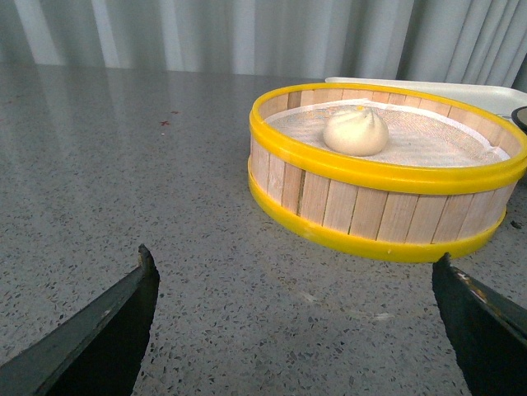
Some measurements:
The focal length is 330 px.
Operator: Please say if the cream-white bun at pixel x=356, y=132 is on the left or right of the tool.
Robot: right
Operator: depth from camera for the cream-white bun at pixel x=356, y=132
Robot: 10.9 inches
